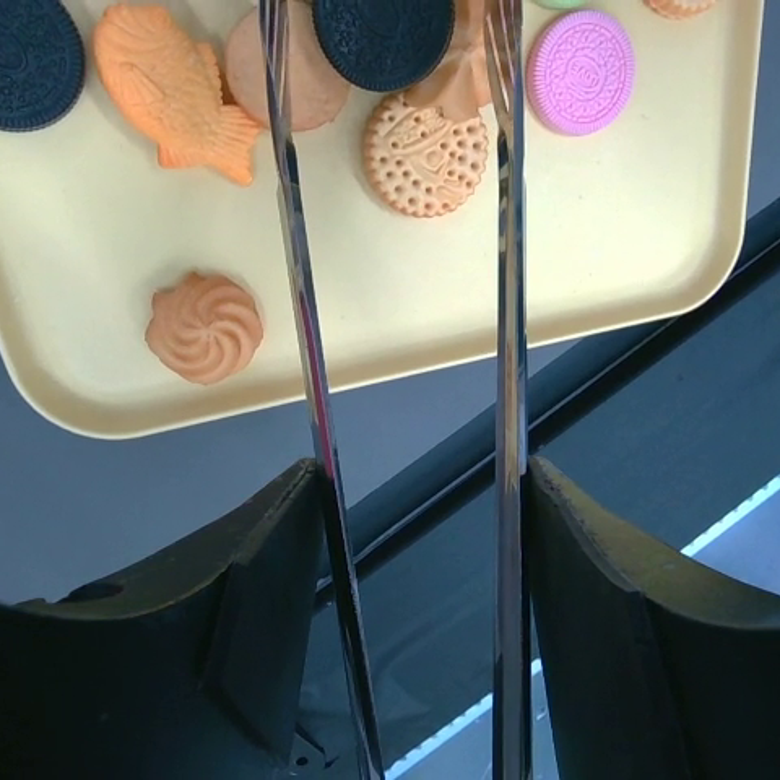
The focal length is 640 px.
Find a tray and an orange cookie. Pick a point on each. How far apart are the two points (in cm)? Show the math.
Tray: at (69, 220), depth ~ 21.9 cm
Orange cookie: at (426, 158), depth ~ 23.6 cm
Gap in the image plane ~ 12.8 cm
Depth gap = 23.6 - 21.9 = 1.7 cm
Total distance = sqrt(gap in the image plane**2 + depth gap**2) = sqrt(12.8**2 + 1.7**2) = 12.9 cm
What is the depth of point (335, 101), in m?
0.219
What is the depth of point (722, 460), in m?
0.351
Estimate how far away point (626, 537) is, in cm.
9.6
